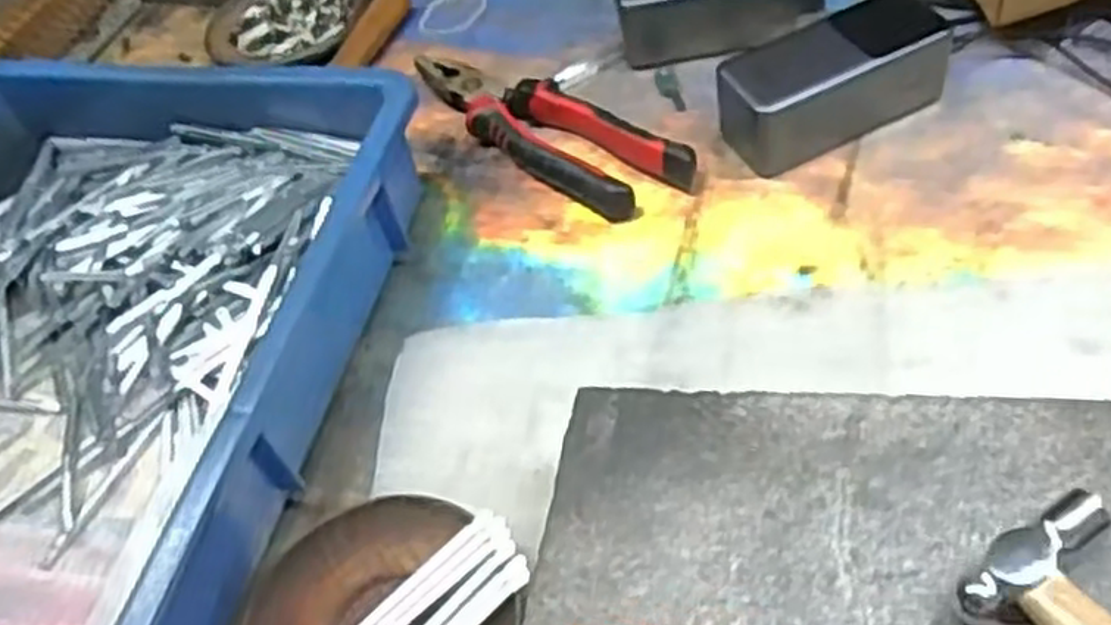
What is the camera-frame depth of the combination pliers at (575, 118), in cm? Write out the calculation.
Opposite edges: (414, 58), (692, 191)
Real span across the view ≈ 18.4 cm
Span in the image = √((692 - 414)² + (191 - 58)²) = 308 px
Focal length ≈ 990 px
Distance = focal length × real span / span in the image = 990 × 18.4 / 308 = 59.1 cm
